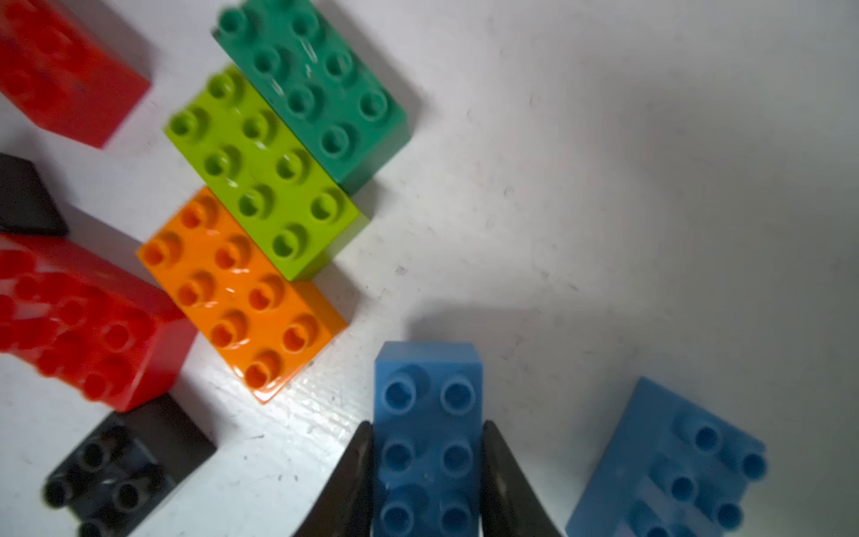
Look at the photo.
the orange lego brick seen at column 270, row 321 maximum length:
6 cm.
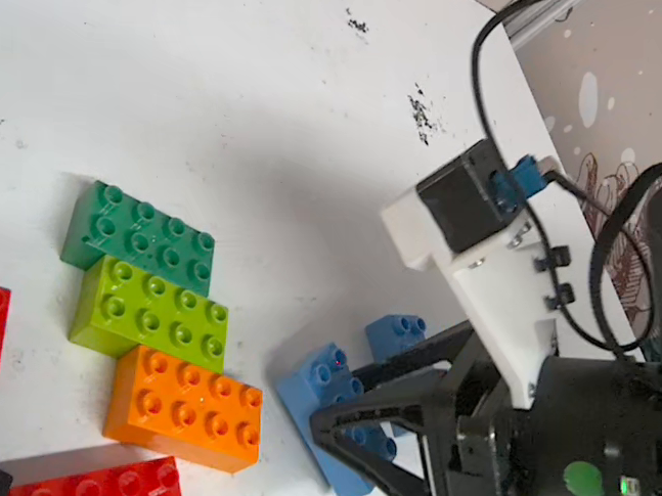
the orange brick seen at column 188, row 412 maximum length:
6 cm.
